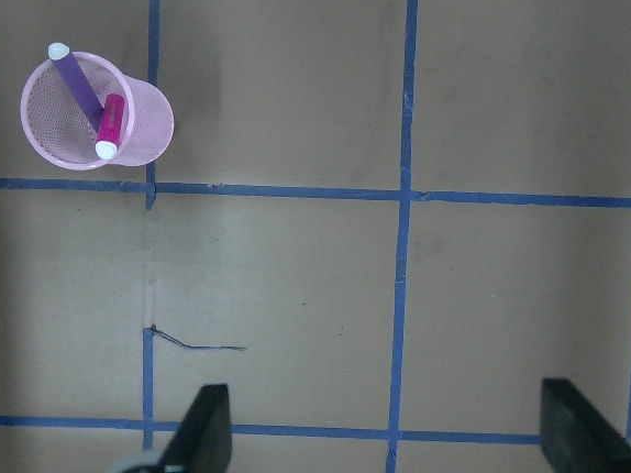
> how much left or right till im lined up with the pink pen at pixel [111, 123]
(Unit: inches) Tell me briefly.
Roughly 7.6 inches left for the pink pen at pixel [111, 123].
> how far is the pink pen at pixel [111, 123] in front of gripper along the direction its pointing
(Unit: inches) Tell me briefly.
9.8 inches in the pointing direction.
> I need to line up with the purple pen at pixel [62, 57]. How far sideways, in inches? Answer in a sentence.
That's 8.4 inches left.
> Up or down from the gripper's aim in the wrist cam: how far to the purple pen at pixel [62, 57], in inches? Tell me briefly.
5.6 inches up in the wrist view.
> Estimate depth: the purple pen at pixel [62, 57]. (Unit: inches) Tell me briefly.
Depth: 14.3 inches.
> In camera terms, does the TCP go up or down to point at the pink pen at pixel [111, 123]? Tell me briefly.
Up from the camera's view.
